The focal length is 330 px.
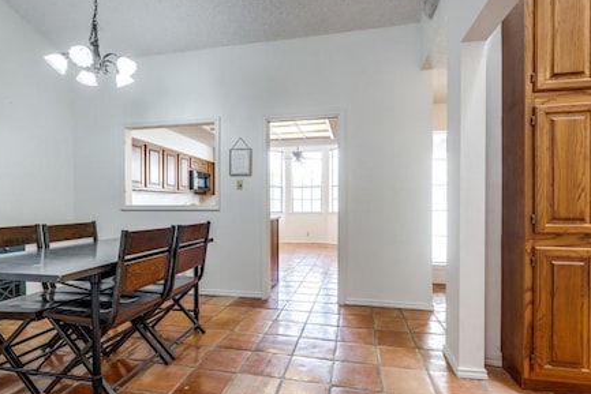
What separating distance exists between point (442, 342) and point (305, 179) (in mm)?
6215

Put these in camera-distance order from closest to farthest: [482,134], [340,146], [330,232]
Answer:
[482,134]
[340,146]
[330,232]

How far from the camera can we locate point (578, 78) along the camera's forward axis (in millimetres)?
1778

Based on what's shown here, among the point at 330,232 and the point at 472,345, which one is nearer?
the point at 472,345

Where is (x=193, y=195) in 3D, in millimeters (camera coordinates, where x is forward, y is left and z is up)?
(6955, 2206, 17)

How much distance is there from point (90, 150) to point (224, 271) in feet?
7.33

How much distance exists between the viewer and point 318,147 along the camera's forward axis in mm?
8162

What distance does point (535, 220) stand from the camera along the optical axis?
1.80 metres

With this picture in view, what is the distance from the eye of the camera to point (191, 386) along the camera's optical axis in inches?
69.9

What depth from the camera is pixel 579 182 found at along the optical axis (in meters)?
1.76

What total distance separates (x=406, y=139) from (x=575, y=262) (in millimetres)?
1799

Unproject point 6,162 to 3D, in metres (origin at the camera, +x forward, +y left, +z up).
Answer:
(3.28, 2.97, 0.34)

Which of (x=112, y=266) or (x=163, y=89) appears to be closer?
(x=112, y=266)

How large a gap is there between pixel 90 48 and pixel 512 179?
309 cm

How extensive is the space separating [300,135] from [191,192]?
105 inches

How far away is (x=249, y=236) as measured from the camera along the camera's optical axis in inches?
141

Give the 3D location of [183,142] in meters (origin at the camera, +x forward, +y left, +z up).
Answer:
(6.33, 2.18, 1.04)

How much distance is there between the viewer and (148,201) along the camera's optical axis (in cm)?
550

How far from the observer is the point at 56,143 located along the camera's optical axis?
12.4 ft

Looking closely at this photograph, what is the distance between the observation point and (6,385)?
1.77 m

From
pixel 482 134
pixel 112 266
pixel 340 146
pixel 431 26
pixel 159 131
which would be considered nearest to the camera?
pixel 112 266

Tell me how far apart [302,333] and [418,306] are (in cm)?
132

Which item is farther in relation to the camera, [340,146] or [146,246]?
[340,146]
